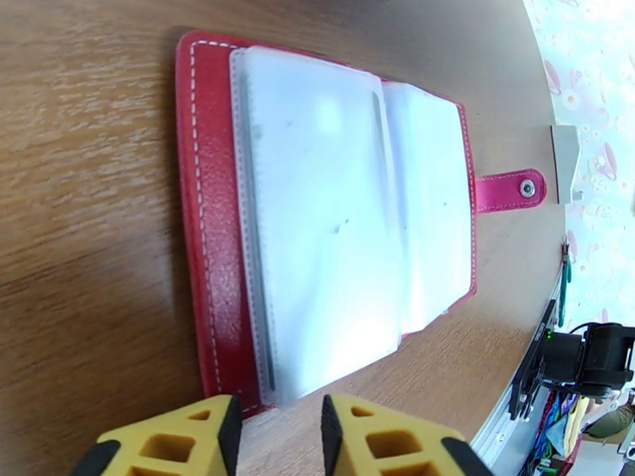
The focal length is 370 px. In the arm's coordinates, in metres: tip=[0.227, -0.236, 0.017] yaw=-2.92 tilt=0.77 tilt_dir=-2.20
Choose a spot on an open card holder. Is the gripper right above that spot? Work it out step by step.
Open card holder: pixel (334, 221)
Spot straight below the gripper: (295, 402)
Gap right in the picture ≈ 0.011 m
Gap up in the picture ≈ 0.050 m
Picture right, in the arm's axes = (cos(yaw), sin(yaw)) = (cos(-2.92), sin(-2.92)) = (-0.976, -0.220)
Picture up, in the arm's axes = (-sin(yaw), cos(yaw)) = (0.220, -0.976)
Move = gap right × picture right + gap up × picture up = 0.011 × (-0.976, -0.220) + 0.050 × (0.220, -0.976) = (0.000, -0.051) m
Target = tip + move = (0.227, -0.236) + (0.000, -0.051) = (0.227, -0.287) m
Distance to move = √(0.000² + (-0.051)²) = 0.051 m
Lined up (within 0.02 m)? 0.051 ≥ 0.02, so no
